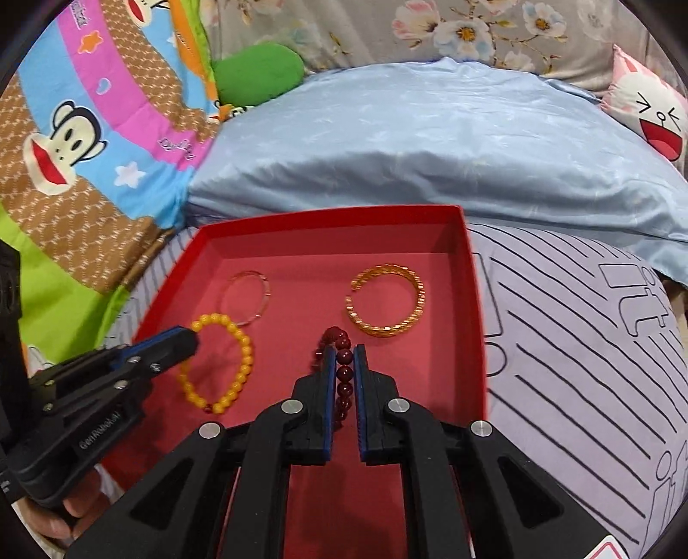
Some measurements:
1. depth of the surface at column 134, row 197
It's roughly 13.2 in from the lens.
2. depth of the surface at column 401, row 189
It's roughly 11.8 in from the lens.
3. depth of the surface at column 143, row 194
It's roughly 13.8 in from the lens.
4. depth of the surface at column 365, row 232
It's roughly 8.2 in from the lens.
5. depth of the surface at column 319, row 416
It's roughly 3.0 in from the lens.
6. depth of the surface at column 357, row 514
It's roughly 4.2 in from the lens.
